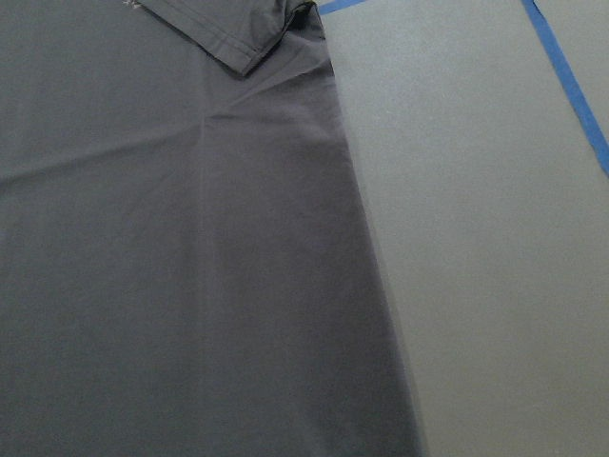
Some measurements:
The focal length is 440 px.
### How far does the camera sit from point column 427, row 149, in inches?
12.0 inches

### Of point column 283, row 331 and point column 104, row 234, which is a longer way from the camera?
point column 104, row 234

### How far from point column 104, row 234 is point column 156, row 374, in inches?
4.5 inches

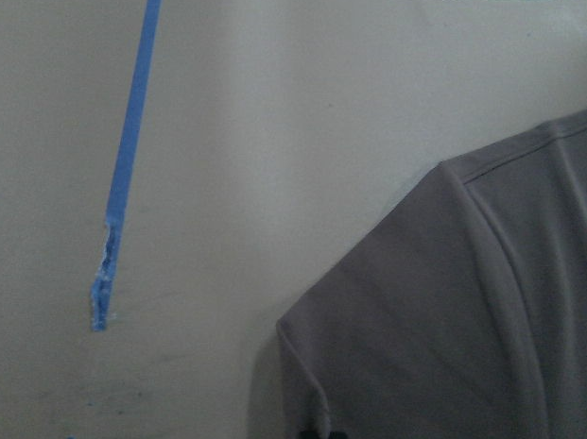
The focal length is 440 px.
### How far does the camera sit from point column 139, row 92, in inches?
11.1 inches

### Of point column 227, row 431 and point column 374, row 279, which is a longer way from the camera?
point column 374, row 279

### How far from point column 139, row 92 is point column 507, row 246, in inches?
9.5 inches

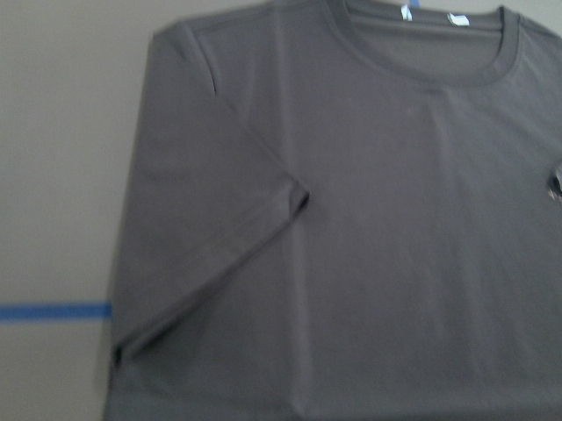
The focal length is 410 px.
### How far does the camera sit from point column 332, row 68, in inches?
13.5 inches

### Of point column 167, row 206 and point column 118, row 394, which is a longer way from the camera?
point column 167, row 206

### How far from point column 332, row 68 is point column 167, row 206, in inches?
7.1 inches

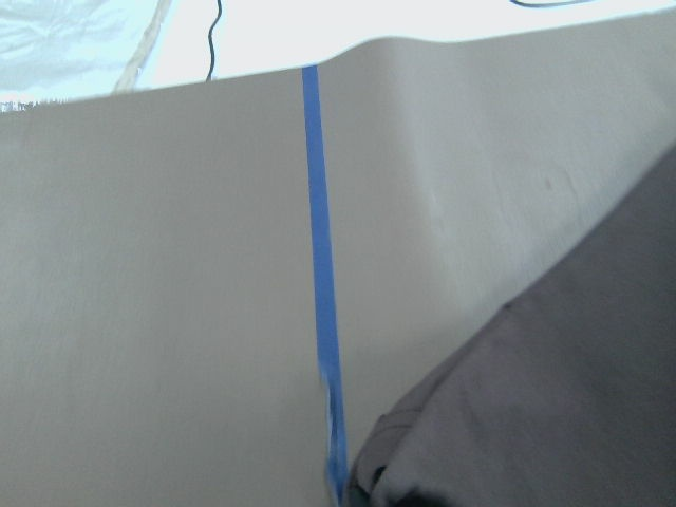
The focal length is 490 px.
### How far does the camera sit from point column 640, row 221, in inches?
9.4 inches

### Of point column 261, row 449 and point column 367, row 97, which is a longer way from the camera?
point column 367, row 97

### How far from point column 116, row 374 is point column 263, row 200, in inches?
4.6 inches

